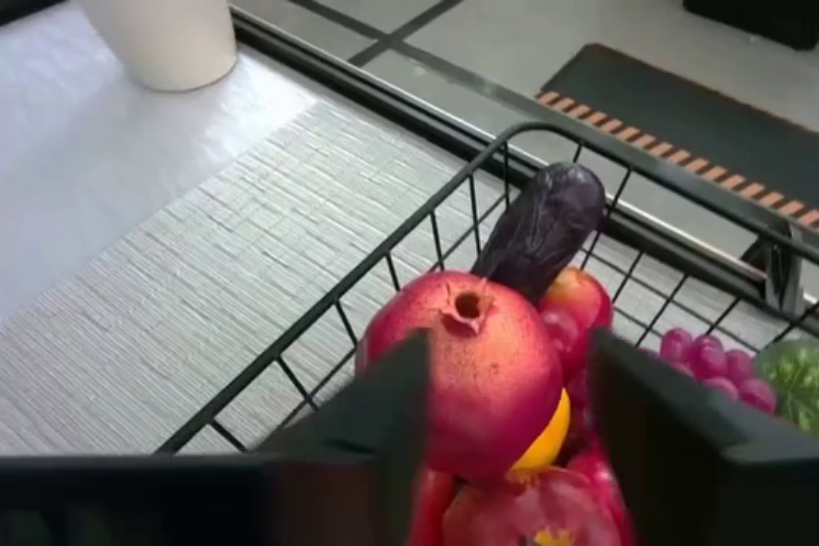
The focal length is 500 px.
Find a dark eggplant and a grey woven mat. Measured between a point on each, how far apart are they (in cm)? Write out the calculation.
Dark eggplant: pixel (545, 228), depth ~ 23.1 cm
Grey woven mat: pixel (219, 260), depth ~ 33.3 cm
Offset in the image plane ~ 20.5 cm
Depth offset = 33.3 - 23.1 = 10.2 cm
Distance = sqrt(offset in the image plane**2 + depth offset**2) = sqrt(20.5**2 + 10.2**2) = 22.9 cm
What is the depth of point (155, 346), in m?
0.295
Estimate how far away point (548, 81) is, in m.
1.865
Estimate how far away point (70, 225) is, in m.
0.343
